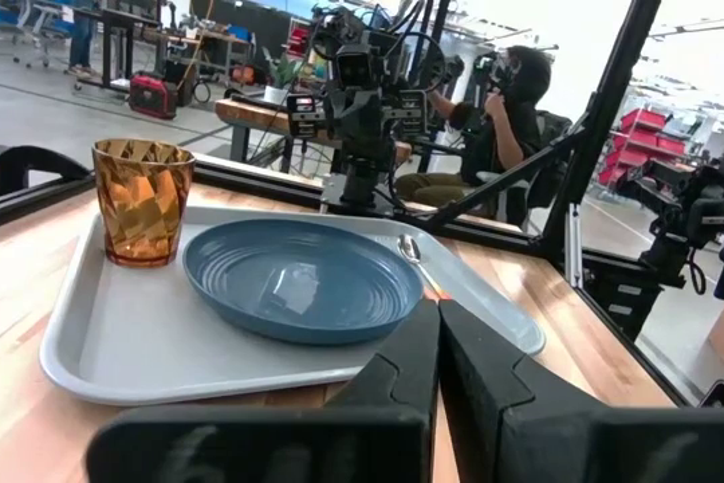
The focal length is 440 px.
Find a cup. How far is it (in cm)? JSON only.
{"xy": [144, 168], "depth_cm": 40.6}
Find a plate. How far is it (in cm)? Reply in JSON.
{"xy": [307, 283], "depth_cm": 49.6}
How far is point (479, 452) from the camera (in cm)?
7.1
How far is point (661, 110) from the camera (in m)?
4.713
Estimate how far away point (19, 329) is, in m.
0.326
